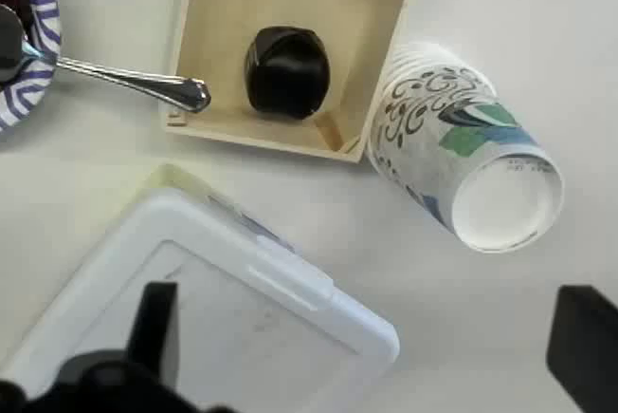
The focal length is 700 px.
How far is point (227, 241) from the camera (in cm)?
40.0
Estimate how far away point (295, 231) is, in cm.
54.7
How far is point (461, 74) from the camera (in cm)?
42.5
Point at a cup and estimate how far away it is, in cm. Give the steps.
Pixel: (451, 146)
Opposite edges: (418, 202), (501, 103)
Span in pixels = √((501 − 418)² + (202 − 103)²) = 129 px
Real span ≈ 6.9 cm
Depth = focal length × real span / span in pixels = 700 × 6.9 / 129 = 37.4 cm
